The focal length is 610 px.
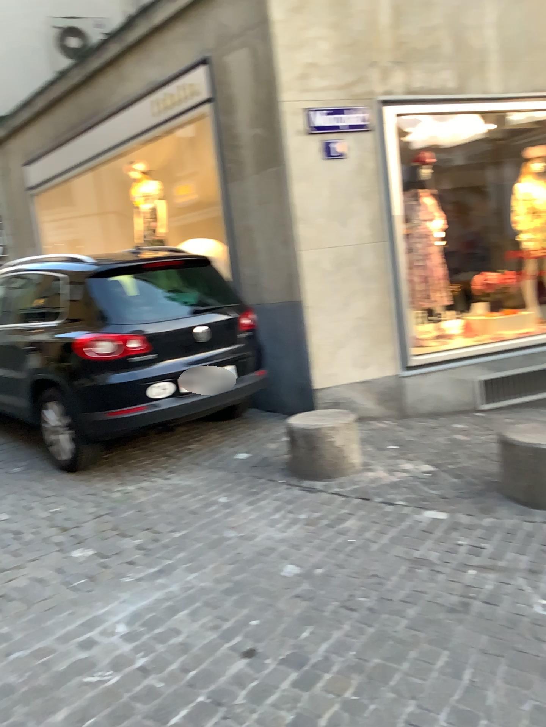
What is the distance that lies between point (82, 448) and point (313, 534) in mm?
2145

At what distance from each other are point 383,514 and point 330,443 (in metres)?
0.70

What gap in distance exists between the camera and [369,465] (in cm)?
436

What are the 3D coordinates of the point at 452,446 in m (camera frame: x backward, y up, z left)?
(-4.67, -0.70, -1.39)

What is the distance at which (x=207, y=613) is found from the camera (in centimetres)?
261

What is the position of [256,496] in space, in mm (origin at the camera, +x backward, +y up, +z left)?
(-3902, -913, 102)

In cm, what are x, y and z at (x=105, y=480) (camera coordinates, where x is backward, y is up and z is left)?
(-439, -90, 121)

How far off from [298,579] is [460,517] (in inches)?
44.2

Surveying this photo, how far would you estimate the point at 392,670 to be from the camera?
7.17 ft

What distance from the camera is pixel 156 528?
3494 millimetres

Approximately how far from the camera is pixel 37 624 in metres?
2.57

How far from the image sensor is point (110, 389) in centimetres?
438

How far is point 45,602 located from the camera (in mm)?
2752

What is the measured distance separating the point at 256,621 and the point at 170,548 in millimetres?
854

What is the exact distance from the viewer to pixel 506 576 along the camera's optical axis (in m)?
2.80

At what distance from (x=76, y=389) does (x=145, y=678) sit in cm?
261

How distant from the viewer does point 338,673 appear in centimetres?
218

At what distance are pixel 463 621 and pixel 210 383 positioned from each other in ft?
8.84
